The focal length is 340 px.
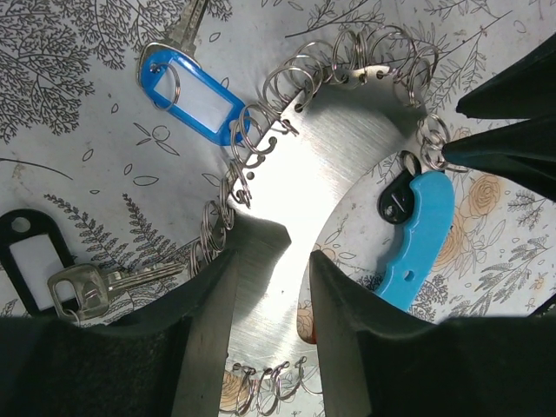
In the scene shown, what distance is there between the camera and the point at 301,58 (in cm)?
15.4

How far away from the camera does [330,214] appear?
0.578 ft

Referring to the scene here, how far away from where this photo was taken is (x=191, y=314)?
78mm

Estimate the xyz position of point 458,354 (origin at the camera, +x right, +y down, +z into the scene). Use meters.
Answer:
(0.018, 0.014, 0.034)

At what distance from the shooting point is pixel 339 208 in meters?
0.177

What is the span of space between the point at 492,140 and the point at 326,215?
0.261 ft

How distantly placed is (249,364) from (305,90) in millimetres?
141

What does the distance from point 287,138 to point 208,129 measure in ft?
0.123

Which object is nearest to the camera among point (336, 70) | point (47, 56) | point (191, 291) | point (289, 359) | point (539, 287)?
point (191, 291)

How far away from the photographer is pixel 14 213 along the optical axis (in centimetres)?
12.7

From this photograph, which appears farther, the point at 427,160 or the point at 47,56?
the point at 427,160

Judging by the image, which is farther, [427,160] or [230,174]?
[427,160]

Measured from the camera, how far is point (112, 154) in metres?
0.136

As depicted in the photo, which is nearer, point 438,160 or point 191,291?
point 191,291

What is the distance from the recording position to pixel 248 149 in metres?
0.154

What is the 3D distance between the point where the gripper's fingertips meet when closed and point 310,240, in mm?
32

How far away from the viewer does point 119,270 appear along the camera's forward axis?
0.145 m

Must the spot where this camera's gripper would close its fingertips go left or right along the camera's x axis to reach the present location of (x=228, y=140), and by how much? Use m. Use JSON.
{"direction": "left", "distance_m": 0.019}

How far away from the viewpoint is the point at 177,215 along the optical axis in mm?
150

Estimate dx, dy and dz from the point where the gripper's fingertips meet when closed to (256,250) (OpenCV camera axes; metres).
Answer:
(-0.008, 0.000, 0.016)

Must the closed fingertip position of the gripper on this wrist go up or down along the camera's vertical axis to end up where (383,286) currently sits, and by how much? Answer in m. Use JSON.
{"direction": "down", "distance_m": 0.022}

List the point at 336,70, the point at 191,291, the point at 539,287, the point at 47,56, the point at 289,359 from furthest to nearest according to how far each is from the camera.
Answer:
the point at 539,287 → the point at 289,359 → the point at 336,70 → the point at 47,56 → the point at 191,291

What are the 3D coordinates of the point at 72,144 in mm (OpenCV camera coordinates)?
(-81, -27, 131)

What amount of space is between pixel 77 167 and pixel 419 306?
0.200 metres

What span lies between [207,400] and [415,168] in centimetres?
15.6

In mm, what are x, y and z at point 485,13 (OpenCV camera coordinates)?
(113, -110, 183)

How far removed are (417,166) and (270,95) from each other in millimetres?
92
